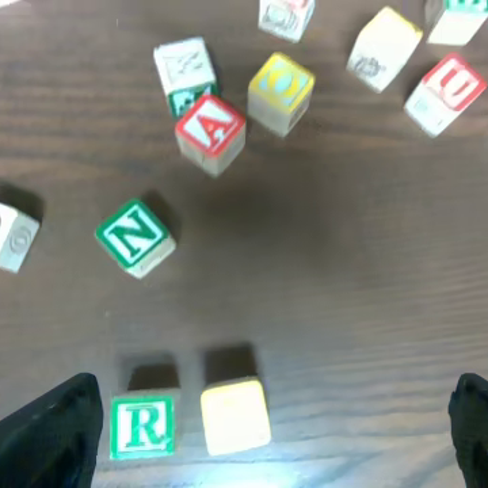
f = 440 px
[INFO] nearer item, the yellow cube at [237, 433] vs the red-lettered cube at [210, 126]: the yellow cube
